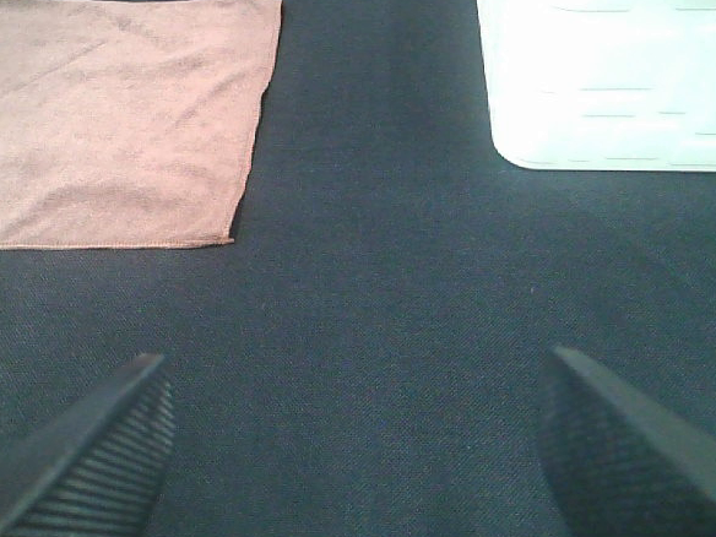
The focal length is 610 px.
How far away does the spot at (685, 276) sit from the point where this was shot? No need to be exact. Say it as you would aloud.
=> Forty-one centimetres
Can you estimate how far the spot at (622, 202) is from the spot at (242, 131)? No need to be exact. Say it as you would aloud.
=> Thirty centimetres
For this image, determine the depth of the spot at (622, 202). No need to be exact. Say it as you would aloud.
=> Forty-five centimetres
What is the distance between the camera and the spot at (341, 16)? No need to be exact. Say it as you would aloud.
=> Fifty-nine centimetres
I want to know how far the spot at (636, 106) is from the camera. No need to be exact. Say it as you would aloud.
=> Forty-one centimetres
Find the difference in distance from the camera, the spot at (289, 198) versus the spot at (234, 348). No need to be exact. Say it as you would aloud.
=> Seven centimetres
How far into the scene is the spot at (242, 131), counting from the camera? No need to be exact. Say it as you would aloud.
=> Fifty centimetres
